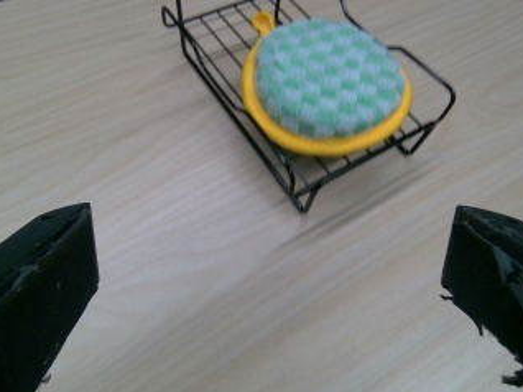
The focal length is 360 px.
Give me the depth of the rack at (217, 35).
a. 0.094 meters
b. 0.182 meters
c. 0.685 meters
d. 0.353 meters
d
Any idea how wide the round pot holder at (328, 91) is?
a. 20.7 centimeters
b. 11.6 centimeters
b
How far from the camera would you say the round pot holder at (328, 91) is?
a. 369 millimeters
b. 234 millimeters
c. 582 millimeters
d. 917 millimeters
b
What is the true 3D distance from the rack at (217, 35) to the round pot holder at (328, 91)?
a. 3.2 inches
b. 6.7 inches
b
